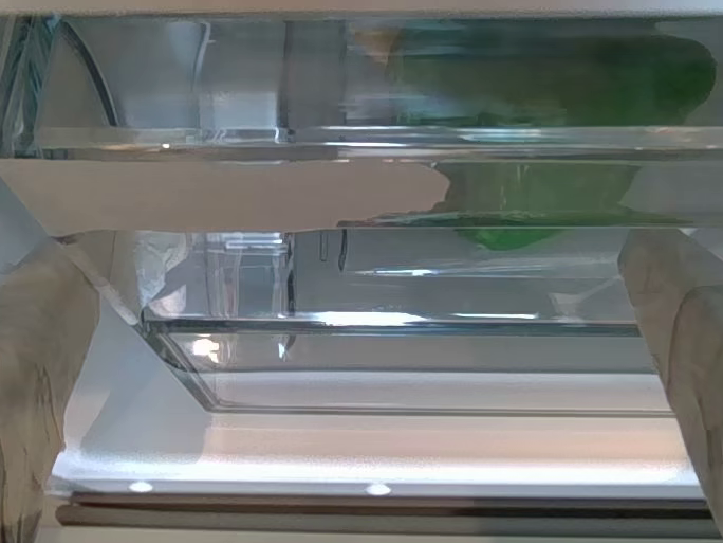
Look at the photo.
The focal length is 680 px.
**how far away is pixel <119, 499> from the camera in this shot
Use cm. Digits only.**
26.6

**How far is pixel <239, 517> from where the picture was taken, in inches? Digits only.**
10.5

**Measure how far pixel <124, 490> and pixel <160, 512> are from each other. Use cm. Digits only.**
1.7

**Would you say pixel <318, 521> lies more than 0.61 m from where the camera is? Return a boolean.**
false

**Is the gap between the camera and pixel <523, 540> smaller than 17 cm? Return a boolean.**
false

